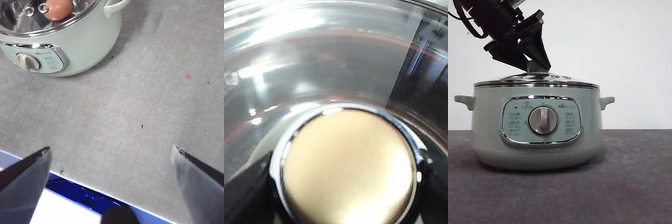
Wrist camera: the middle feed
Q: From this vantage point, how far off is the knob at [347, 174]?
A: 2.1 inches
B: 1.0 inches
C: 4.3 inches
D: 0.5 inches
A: C: 4.3 inches
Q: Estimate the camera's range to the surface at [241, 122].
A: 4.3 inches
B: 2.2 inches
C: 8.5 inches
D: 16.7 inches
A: C: 8.5 inches
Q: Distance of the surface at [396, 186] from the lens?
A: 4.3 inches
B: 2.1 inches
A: A: 4.3 inches
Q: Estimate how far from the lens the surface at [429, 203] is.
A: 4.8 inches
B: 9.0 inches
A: A: 4.8 inches
